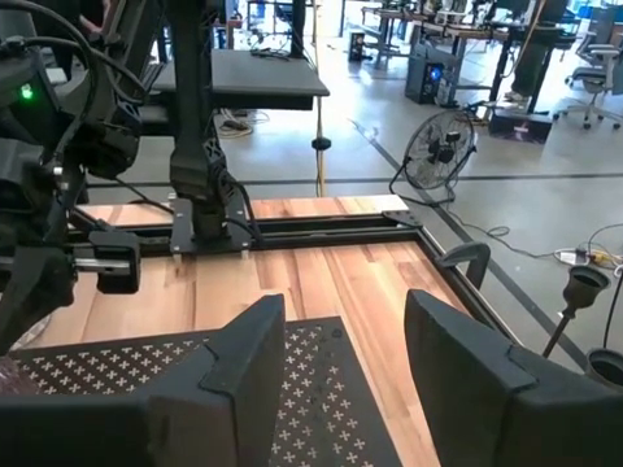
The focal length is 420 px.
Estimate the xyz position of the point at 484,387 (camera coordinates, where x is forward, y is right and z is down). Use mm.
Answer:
(69, 28, 25)

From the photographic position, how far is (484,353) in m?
0.071

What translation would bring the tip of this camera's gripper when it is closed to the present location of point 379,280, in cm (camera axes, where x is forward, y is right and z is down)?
(55.2, 9.7, 5.5)

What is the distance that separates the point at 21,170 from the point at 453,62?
16.737 ft

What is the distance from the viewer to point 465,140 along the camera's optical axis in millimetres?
2770

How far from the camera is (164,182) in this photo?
104.91 inches

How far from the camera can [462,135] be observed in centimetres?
273.7

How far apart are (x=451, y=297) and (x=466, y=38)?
15.286 feet

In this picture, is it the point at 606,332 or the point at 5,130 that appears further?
the point at 606,332

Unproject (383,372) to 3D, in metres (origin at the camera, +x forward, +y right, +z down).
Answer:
(0.505, 0.087, 0.168)

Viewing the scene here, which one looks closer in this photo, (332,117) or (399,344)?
(399,344)

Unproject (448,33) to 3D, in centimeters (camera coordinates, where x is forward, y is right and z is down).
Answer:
(458.7, 149.7, -219.1)

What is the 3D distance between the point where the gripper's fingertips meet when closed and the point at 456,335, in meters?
0.035

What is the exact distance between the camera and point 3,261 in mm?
296

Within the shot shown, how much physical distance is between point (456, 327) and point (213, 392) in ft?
0.159

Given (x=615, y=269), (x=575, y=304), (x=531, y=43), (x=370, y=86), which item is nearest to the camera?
(x=575, y=304)

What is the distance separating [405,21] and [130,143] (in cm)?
591.8

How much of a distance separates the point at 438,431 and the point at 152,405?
7.1 centimetres

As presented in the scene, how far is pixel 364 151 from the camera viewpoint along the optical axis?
3540 mm

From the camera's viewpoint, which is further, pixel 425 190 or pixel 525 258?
pixel 425 190

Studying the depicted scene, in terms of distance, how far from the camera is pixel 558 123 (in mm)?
4609

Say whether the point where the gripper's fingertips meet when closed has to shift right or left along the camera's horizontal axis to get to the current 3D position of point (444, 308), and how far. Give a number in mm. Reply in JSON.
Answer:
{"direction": "right", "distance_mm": 19}

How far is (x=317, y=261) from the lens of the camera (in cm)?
69.5

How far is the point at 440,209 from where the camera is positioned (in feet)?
9.058

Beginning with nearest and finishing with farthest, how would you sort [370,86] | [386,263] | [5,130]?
1. [5,130]
2. [386,263]
3. [370,86]

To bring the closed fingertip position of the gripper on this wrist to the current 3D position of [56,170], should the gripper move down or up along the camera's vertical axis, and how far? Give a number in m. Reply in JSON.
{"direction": "up", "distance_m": 0.064}
